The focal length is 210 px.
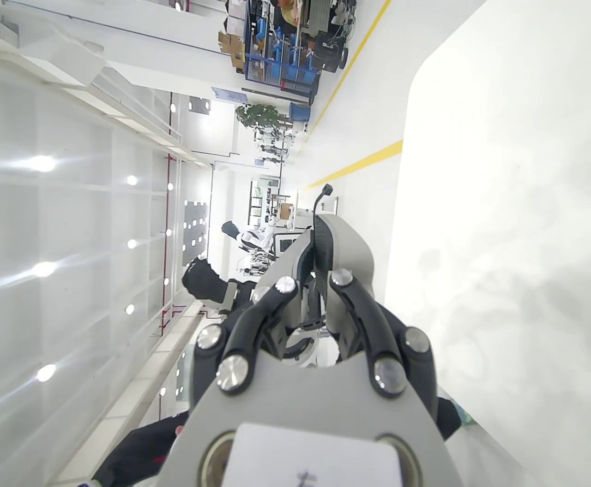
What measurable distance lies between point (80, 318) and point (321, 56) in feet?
20.729

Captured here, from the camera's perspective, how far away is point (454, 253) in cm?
32.3

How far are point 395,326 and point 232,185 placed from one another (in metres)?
7.499

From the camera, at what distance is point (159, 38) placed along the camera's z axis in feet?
12.941

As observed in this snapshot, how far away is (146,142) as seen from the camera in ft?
17.701

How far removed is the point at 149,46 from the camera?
394.4cm

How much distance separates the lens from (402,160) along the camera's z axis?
47.2 cm

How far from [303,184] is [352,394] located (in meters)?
5.086

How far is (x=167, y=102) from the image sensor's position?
6172 mm

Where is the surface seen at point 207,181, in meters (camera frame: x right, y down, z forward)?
(-3.538, -1.553, 6.873)

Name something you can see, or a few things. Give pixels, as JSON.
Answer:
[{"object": "zip tie", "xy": [328, 189]}]

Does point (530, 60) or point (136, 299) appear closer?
point (530, 60)

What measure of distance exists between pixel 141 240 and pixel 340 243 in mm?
6921

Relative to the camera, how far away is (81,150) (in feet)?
12.817

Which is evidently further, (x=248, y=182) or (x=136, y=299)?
(x=248, y=182)

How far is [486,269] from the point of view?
274 mm

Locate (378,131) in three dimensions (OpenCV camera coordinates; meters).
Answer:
(0.610, -0.892, 1.901)

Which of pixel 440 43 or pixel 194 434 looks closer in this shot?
pixel 194 434
